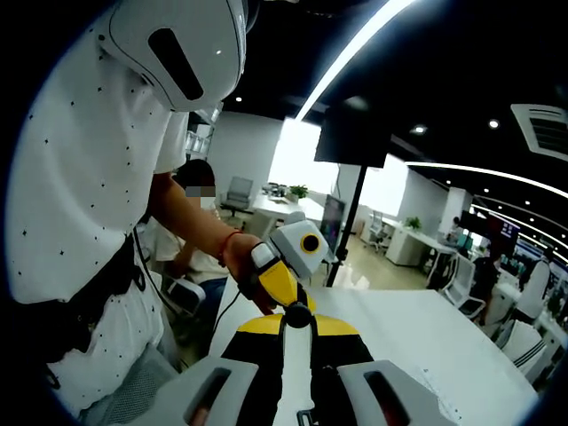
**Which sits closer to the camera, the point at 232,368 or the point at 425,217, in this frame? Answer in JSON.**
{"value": "point at 232,368"}

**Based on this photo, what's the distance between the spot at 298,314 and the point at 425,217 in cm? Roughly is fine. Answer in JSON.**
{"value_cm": 642}

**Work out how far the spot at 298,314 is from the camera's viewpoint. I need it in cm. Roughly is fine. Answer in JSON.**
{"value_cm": 11}

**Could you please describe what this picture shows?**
It shows a wide-angle view of a bright office with white desks and chairs, where a person in a spotted white top holds a white and yellow device near a table while other people are in the background.

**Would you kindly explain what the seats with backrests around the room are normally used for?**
They are normally used for sitting on, for example while working at a desk.

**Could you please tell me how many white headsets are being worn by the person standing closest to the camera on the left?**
The person is wearing one white headset.

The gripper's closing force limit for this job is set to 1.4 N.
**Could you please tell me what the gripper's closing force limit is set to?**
1.4 N

